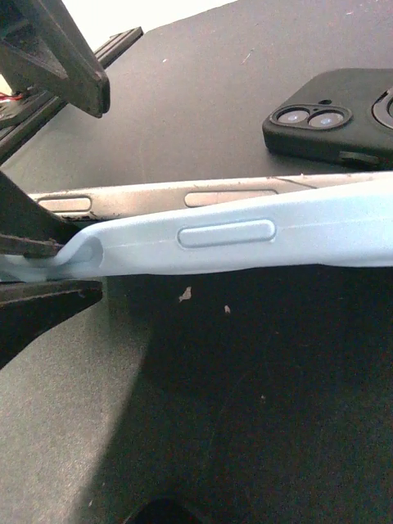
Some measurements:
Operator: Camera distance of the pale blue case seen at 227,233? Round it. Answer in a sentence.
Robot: Along the camera's viewing axis, the pale blue case seen at 227,233 is 2 in out.
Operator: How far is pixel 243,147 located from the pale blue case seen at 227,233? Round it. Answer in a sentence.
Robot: The vector from pixel 243,147 to the pale blue case seen at 227,233 has a length of 6 in.
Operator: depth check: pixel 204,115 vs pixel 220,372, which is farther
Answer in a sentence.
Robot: In terms of distance to the camera, between pixel 204,115 and pixel 220,372 the larger belongs to pixel 204,115.
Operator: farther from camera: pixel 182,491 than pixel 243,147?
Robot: no
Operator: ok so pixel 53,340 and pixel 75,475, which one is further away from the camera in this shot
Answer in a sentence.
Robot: Ranking pixel 53,340 and pixel 75,475 by depth, the farther comes out as pixel 53,340.
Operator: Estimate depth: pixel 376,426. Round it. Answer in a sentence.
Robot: The distance between the lens and pixel 376,426 is 3 in.
